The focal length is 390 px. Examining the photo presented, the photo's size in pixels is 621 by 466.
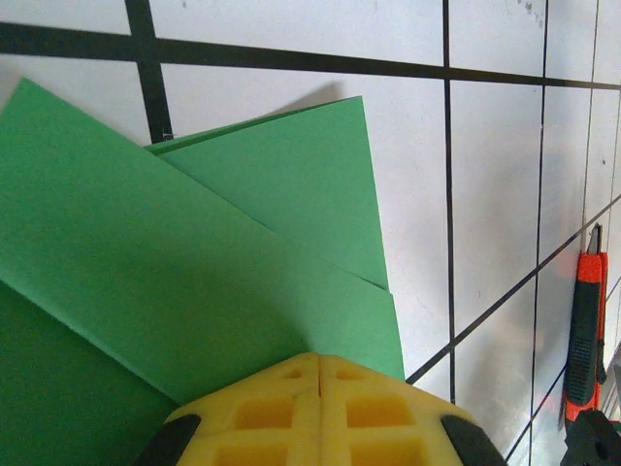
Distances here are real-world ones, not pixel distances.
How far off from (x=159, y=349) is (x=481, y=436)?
5.4cm

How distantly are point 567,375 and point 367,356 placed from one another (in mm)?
264

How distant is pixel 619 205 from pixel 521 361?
0.27 m

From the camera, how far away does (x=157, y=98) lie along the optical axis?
0.211 ft

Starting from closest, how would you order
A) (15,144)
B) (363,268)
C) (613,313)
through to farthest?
(15,144), (363,268), (613,313)

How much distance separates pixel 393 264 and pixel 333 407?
0.193 feet

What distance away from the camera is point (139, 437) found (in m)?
0.06

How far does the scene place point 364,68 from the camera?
3.90 inches

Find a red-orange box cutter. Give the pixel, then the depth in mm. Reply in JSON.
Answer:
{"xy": [582, 330], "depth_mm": 280}

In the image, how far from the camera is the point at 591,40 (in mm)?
245

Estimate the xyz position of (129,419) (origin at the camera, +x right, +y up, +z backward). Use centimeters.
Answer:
(-3.0, -3.1, -6.3)

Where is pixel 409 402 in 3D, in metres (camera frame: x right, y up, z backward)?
(0.018, -0.030, -0.068)

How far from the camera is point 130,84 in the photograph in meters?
0.06

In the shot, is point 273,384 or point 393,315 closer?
point 273,384

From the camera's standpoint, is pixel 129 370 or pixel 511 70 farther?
pixel 511 70

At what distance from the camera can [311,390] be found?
0.07 m

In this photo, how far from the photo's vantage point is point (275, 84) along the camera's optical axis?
80mm

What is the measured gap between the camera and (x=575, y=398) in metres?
0.28
